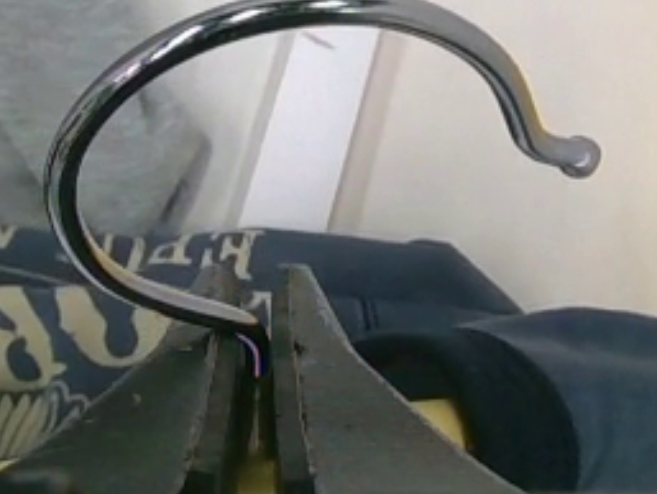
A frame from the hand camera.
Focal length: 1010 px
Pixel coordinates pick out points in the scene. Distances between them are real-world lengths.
How far is the point at (405, 198) to the point at (182, 469)?
=> 28.5 cm.
distance camera the point at (642, 410)
=> 14.9 cm.
Would the point at (581, 208) be more than 18 cm from the camera in this shot?
=> Yes.
